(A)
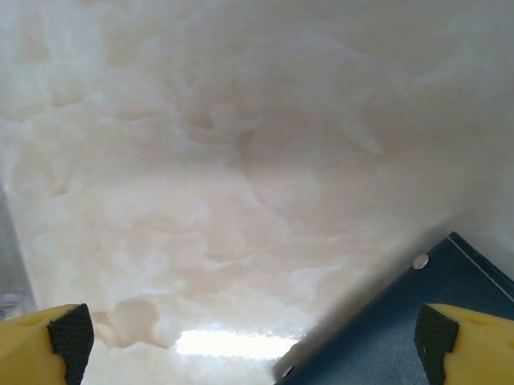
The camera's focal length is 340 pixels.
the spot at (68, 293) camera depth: 0.177 metres
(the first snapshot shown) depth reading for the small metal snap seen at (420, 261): 0.125 metres
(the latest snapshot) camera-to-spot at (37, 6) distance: 0.162 metres
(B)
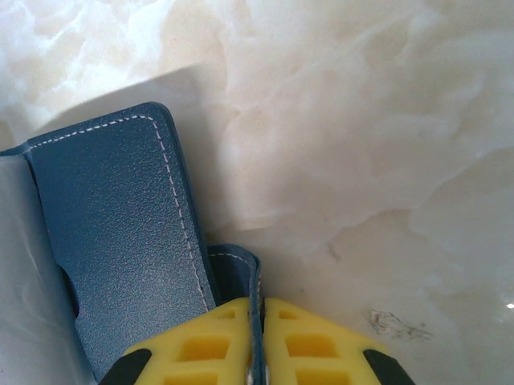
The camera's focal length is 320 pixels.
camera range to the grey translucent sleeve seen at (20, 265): 0.097 metres
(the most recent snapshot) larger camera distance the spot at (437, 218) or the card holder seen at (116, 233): The card holder seen at (116, 233)
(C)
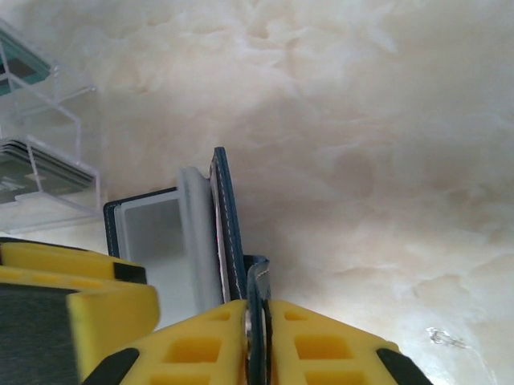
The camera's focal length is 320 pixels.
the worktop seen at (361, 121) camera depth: 0.163 metres
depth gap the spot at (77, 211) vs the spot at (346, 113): 0.063 metres
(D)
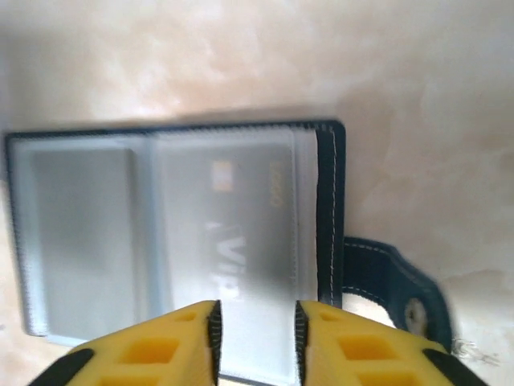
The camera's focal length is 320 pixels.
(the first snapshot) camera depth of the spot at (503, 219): 0.124 metres
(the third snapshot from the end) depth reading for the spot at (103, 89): 0.099 metres
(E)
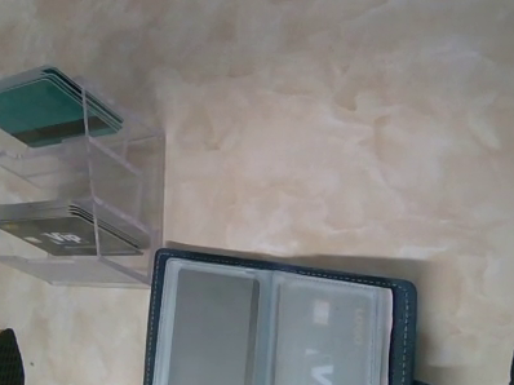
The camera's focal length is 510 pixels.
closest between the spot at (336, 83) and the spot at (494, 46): The spot at (494, 46)
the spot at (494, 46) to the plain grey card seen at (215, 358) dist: 0.205 metres
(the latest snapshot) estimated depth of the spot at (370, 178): 0.247 metres
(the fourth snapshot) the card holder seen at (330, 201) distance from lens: 0.112 metres
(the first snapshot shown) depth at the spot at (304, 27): 0.133 metres
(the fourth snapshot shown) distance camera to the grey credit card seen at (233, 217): 0.115 metres
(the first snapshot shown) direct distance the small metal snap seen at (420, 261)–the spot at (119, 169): 0.138 metres
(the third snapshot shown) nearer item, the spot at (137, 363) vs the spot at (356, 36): The spot at (137, 363)
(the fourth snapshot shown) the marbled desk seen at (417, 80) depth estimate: 0.105 metres
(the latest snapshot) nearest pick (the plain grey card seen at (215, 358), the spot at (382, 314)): The spot at (382, 314)
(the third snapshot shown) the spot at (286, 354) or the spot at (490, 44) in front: The spot at (286, 354)
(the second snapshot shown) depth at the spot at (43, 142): 0.095 metres
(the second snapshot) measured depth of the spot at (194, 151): 0.092 metres
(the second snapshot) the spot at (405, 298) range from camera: 0.078 metres
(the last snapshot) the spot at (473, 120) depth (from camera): 0.223 metres
